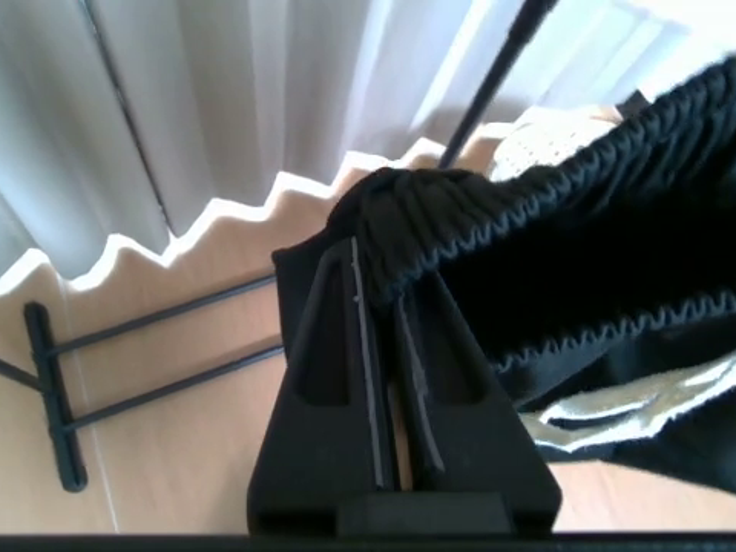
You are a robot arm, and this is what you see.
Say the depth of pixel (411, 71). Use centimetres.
108.0 centimetres
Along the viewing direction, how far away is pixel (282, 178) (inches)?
50.3 inches
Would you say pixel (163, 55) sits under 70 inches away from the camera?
yep
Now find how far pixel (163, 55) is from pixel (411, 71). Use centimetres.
53.1 centimetres
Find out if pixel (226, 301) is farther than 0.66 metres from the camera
yep
